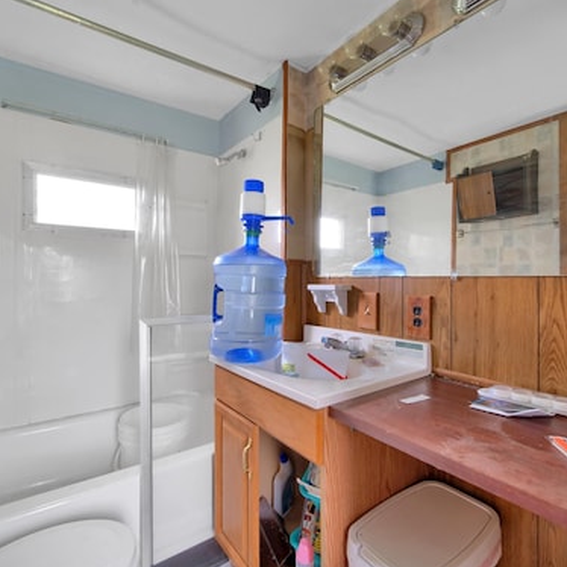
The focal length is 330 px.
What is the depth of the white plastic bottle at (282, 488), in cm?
132.4
